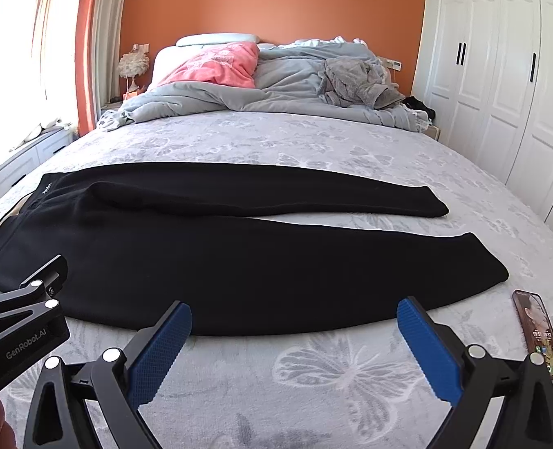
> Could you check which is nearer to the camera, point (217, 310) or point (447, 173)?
point (217, 310)
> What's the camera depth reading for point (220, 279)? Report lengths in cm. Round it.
25 cm
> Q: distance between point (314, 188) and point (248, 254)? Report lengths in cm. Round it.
21 cm
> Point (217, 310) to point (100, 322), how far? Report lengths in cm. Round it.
12 cm
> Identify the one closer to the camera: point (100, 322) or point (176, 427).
point (176, 427)
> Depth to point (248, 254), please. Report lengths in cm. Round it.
29 cm
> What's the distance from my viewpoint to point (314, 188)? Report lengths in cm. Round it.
44 cm
